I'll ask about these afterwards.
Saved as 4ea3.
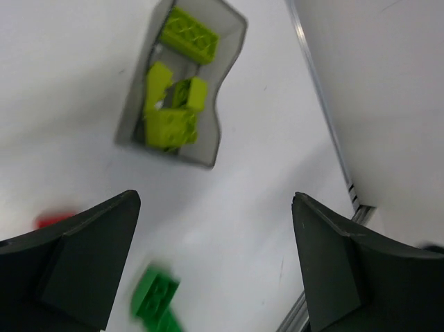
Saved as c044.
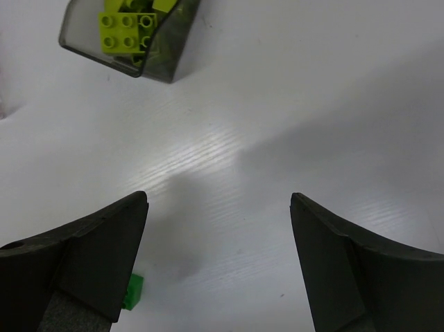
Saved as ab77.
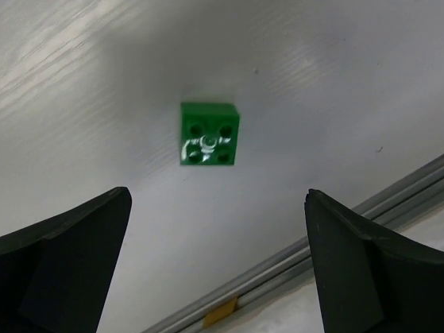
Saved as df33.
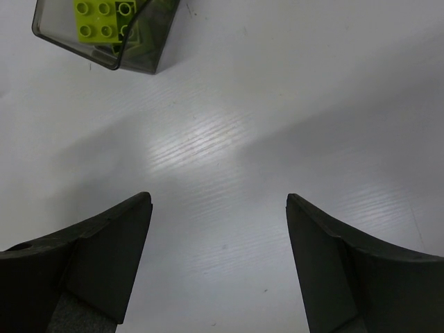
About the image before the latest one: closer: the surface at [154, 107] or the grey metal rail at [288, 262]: the surface at [154, 107]
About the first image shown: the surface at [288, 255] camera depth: 42 centimeters
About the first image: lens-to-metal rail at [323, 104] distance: 48 centimeters
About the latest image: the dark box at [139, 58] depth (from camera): 23 centimeters
